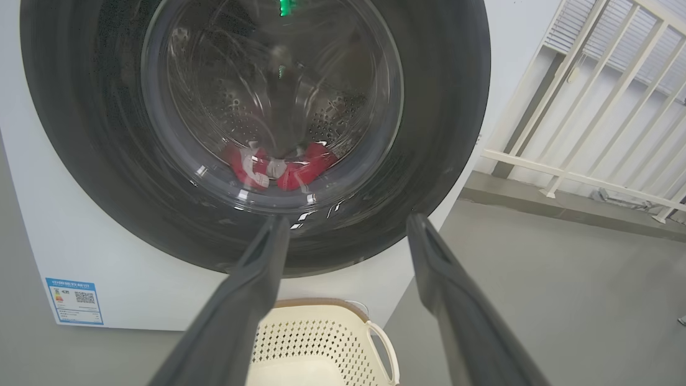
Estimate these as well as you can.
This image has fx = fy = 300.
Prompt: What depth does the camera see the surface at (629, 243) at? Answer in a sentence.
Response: The range from the camera to the surface at (629, 243) is 161 centimetres.

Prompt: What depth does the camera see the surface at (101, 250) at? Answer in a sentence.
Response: The range from the camera to the surface at (101, 250) is 46 centimetres.

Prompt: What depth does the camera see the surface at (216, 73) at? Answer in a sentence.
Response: The range from the camera to the surface at (216, 73) is 38 centimetres.

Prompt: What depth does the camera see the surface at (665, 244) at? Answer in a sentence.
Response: The range from the camera to the surface at (665, 244) is 175 centimetres.

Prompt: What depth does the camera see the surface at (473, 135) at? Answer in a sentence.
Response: The range from the camera to the surface at (473, 135) is 36 centimetres.

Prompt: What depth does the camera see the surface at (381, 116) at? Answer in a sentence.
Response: The range from the camera to the surface at (381, 116) is 41 centimetres.

